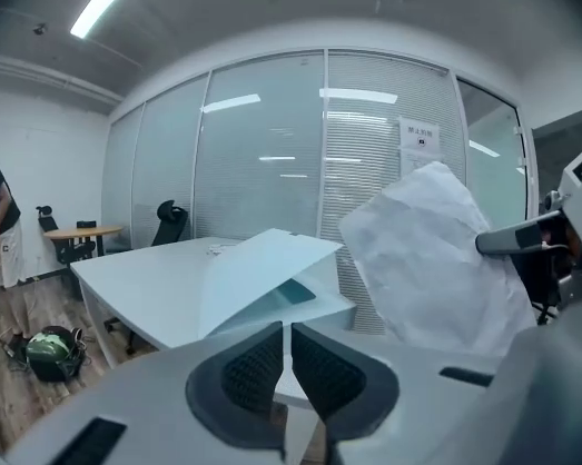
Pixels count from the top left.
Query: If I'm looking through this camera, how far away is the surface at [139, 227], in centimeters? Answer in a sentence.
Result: The surface at [139, 227] sits about 158.5cm away.
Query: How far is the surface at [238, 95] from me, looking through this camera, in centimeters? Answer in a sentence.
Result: The surface at [238, 95] sits about 122.0cm away.
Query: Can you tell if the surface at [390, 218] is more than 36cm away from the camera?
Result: no
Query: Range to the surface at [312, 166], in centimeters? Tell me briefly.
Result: 114.7cm from the camera.
